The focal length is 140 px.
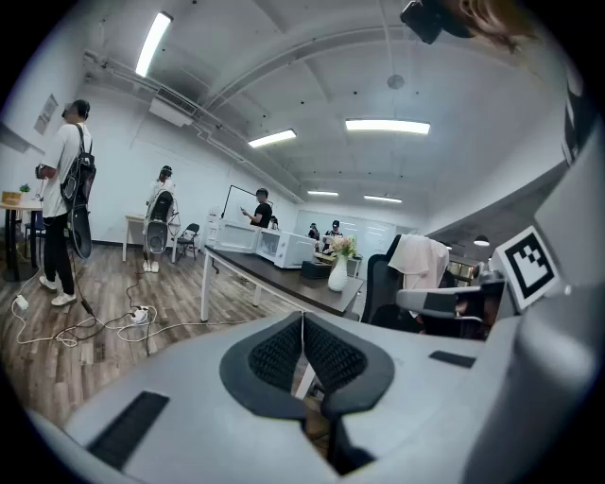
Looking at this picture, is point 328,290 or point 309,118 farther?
point 309,118

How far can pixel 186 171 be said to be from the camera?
2.748 meters

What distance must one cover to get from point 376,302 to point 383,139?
153.19 inches

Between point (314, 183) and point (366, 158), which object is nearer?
point (366, 158)

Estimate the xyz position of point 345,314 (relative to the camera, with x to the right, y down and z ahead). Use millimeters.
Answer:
(188, 315, 568)

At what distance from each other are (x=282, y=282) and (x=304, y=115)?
373.8 centimetres

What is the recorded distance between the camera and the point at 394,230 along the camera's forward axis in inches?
196.61

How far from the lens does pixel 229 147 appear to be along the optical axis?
10.262 feet

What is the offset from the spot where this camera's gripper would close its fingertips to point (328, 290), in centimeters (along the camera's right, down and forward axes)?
(13.6, 21.5, 64.5)

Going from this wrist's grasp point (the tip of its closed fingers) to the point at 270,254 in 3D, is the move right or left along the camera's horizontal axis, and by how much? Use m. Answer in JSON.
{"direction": "left", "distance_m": 0.271}

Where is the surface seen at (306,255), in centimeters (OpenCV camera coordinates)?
(3.5, 10.9, 112.5)

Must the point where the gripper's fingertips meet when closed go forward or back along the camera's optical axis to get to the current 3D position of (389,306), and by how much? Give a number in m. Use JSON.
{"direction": "forward", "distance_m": 0.570}

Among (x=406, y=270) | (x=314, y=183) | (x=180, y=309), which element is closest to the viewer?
(x=406, y=270)

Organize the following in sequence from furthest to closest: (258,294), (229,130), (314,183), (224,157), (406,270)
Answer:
(314,183) > (224,157) > (229,130) > (258,294) > (406,270)

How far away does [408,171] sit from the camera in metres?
3.641

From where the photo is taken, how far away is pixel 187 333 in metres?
0.920

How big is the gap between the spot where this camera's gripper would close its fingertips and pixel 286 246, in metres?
0.858

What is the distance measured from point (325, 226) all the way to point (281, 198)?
2270mm

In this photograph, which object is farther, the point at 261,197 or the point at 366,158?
the point at 366,158

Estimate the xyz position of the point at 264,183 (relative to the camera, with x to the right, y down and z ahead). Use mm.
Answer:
(-1423, -2180, 5018)

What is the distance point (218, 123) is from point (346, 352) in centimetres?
392.9

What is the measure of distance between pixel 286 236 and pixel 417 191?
19.737ft

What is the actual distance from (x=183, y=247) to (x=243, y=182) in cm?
267.6

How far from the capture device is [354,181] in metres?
5.075

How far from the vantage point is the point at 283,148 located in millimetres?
4310

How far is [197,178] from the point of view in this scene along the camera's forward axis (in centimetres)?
302.5

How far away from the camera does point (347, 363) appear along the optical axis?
61 mm
